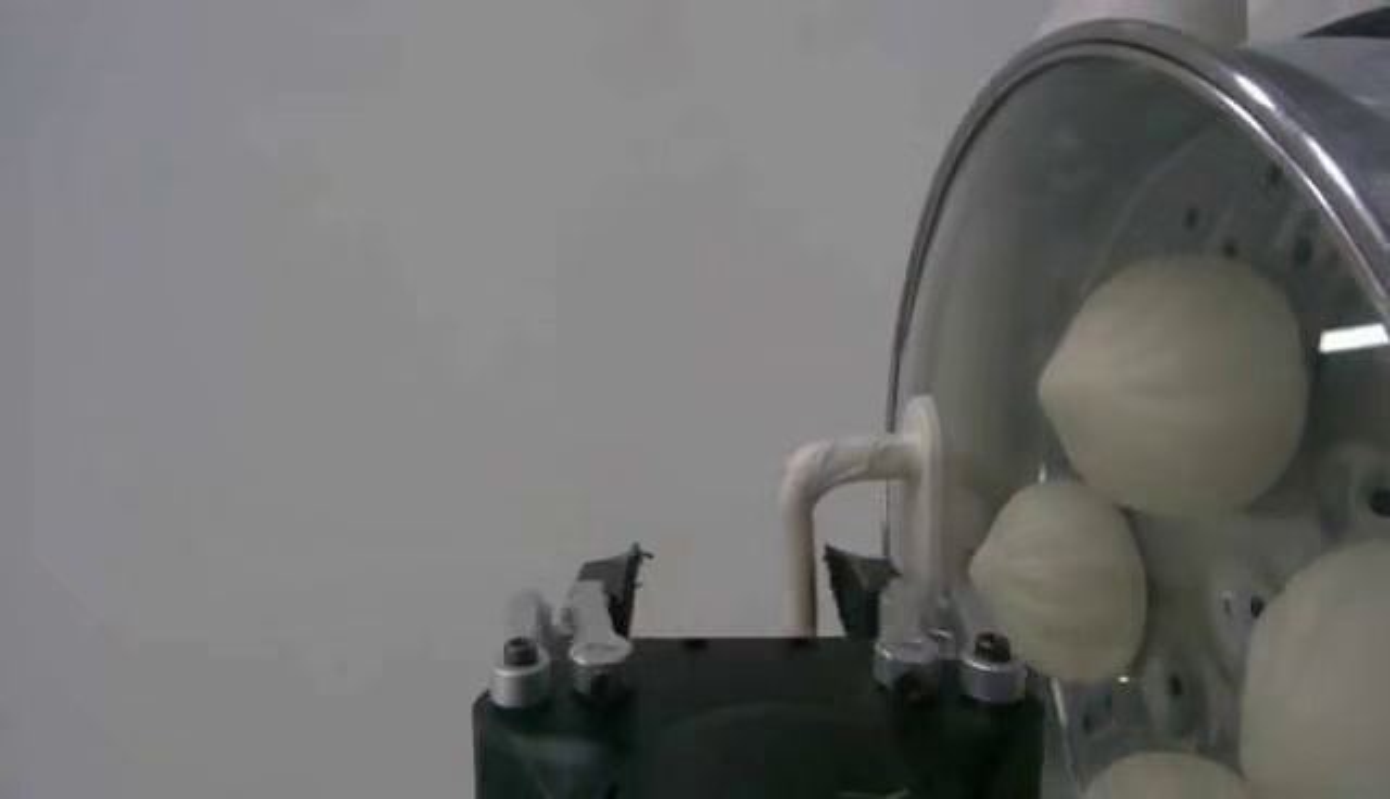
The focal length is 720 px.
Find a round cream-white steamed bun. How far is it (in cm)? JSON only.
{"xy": [1054, 567], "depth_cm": 24.8}
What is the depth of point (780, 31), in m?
0.571
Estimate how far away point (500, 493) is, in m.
0.551
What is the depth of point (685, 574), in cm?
54.9
